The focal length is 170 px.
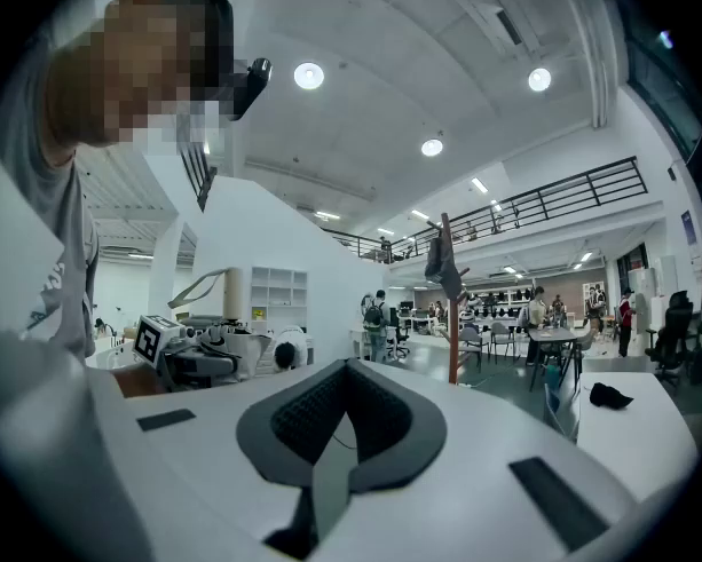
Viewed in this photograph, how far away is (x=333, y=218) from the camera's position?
26.509 ft

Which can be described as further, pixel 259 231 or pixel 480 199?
pixel 480 199

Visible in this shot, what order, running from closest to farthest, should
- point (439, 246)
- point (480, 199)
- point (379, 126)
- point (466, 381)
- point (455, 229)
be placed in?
1. point (439, 246)
2. point (466, 381)
3. point (379, 126)
4. point (455, 229)
5. point (480, 199)

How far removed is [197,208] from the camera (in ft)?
6.935

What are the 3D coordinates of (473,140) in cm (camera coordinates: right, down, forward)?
(329.7, -376.6, 323.3)

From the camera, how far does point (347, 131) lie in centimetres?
375.8

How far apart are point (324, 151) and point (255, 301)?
4.725 metres

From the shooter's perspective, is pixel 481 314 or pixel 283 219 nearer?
pixel 283 219

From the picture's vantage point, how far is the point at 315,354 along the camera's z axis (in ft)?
10.164

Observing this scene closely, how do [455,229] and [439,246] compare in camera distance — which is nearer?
[439,246]

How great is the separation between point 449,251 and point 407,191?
629.1 cm

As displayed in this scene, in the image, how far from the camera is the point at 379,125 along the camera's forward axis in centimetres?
353.0

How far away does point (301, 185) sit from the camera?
6.086 meters

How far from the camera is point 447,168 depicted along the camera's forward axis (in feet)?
14.247

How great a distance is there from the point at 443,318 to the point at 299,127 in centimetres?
852.0

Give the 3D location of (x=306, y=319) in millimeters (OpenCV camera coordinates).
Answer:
(-813, 712, 3058)

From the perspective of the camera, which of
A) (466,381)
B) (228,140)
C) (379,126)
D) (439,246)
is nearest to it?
(439,246)

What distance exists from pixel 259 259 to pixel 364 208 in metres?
5.928

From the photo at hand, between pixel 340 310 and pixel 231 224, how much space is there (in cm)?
263.0

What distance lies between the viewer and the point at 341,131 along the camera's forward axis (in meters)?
3.763

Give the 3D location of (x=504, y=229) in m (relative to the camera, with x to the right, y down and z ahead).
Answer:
(3.895, -1.288, 3.421)

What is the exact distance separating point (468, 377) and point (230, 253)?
452.9cm

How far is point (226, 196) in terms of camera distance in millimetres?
2519
